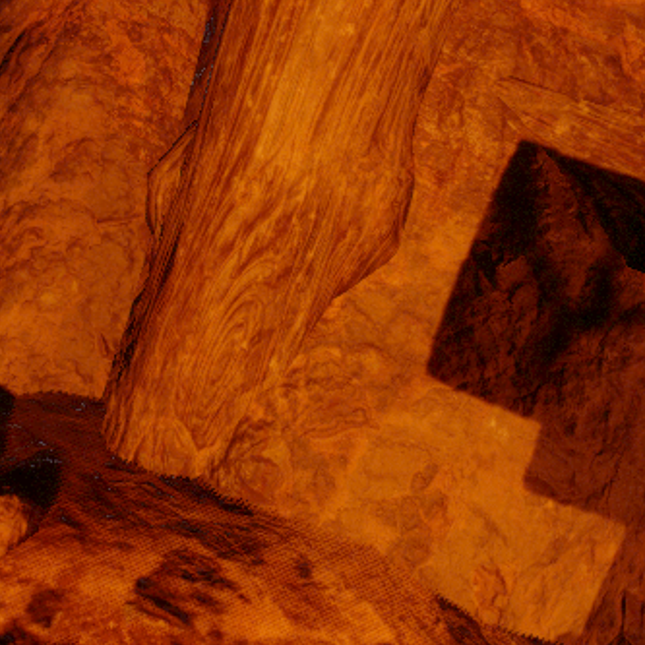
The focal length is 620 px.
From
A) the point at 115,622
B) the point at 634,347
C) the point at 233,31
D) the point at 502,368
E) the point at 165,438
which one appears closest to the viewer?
the point at 115,622

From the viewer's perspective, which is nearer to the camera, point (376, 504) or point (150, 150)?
point (376, 504)

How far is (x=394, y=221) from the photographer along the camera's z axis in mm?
1023

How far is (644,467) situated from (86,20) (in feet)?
4.85

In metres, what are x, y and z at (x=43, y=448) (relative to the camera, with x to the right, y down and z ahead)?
(-0.47, 0.21, 1.02)

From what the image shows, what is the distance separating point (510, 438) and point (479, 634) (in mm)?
303

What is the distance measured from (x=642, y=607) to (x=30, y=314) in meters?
1.36

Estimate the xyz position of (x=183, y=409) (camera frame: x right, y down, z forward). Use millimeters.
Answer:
(-232, 137, 1021)

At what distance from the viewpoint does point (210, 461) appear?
1.07 metres

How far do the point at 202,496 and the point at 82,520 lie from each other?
0.21 metres

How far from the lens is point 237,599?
86cm

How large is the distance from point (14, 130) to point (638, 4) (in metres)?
1.30

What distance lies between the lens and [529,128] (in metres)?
1.15

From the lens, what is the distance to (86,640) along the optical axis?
73cm

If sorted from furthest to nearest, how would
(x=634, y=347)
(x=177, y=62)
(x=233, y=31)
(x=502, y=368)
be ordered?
(x=177, y=62) > (x=634, y=347) > (x=502, y=368) > (x=233, y=31)

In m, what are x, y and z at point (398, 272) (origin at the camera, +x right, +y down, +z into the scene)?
(0.12, -0.09, 1.09)

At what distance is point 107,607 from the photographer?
779 millimetres

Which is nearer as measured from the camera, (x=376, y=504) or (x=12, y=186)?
(x=376, y=504)

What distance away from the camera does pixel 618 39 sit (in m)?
1.19

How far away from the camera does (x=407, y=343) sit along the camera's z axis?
3.57 feet

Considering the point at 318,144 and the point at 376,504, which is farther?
the point at 376,504

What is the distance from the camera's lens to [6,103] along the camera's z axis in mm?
1304

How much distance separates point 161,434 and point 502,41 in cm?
93
